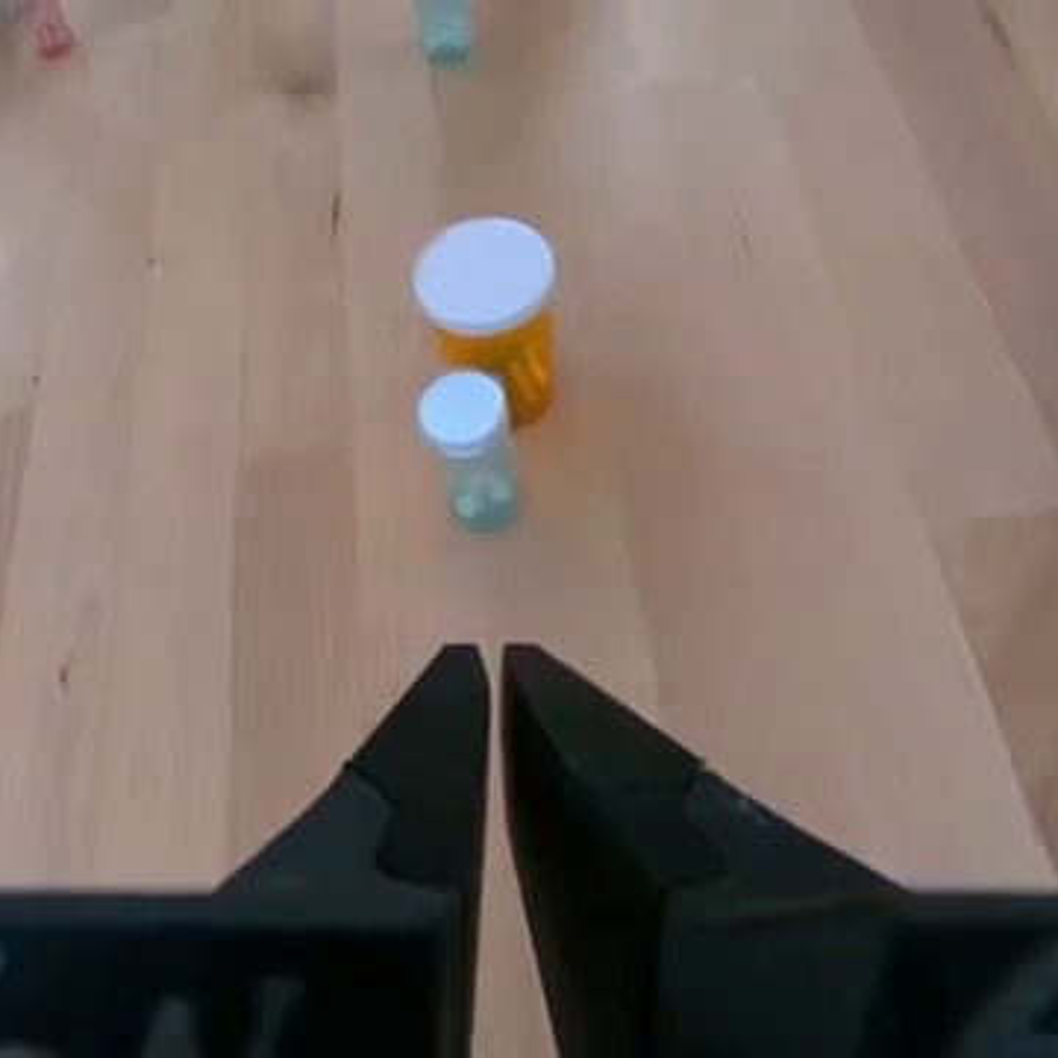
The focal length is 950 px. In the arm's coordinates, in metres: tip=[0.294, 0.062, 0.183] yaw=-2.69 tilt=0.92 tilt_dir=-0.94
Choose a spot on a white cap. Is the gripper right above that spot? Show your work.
White cap: pixel (489, 260)
Going straight down, the gripper lands at: (585, 925)
Error right in the picture ≈ -0.009 m
Error up in the picture ≈ 0.192 m
Picture right, in the arm's axes = (cos(yaw), sin(yaw)) = (cos(-2.69), sin(-2.69)) = (-0.900, -0.436)
Picture up, in the arm's axes = (-sin(yaw), cos(yaw)) = (0.436, -0.900)
Move = error right × picture right + error up × picture up = -0.009 × (-0.900, -0.436) + 0.192 × (0.436, -0.900) = (0.092, -0.169) m
Target = tip + move = (0.294, 0.062) + (0.092, -0.169) = (0.386, -0.107) m
Length of the move = √(0.092² + (-0.169)²) = 0.192 m
Lined up (within 0.02 m)? 0.192 ≥ 0.02, so no
